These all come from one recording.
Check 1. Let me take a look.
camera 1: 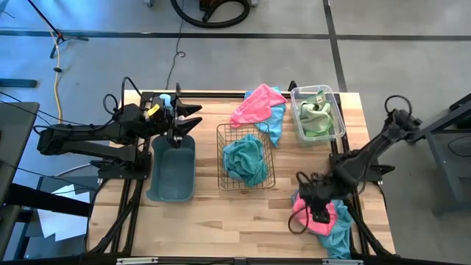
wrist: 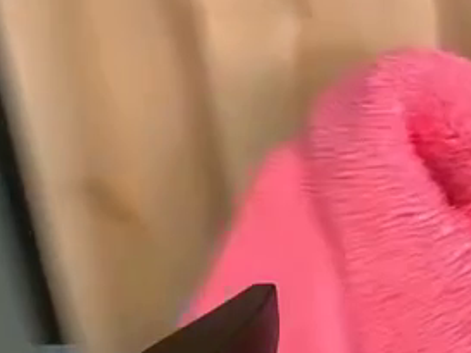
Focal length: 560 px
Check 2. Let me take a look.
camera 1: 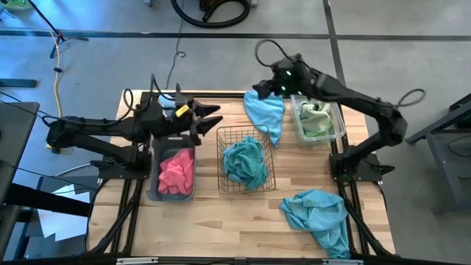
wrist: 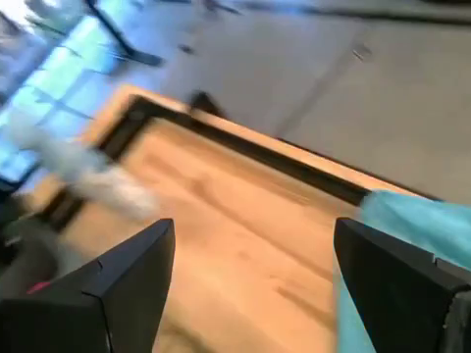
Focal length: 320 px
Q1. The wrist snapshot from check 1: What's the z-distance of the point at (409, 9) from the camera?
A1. Its depth is about 186 millimetres.

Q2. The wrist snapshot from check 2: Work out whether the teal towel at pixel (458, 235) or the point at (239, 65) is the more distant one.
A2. It's the point at (239, 65).

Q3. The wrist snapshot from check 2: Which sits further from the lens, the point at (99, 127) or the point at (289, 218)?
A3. The point at (99, 127) is farther.

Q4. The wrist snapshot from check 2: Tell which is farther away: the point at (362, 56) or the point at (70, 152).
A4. The farther one is the point at (362, 56).

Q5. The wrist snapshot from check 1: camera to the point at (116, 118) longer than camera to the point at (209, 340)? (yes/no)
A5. Yes

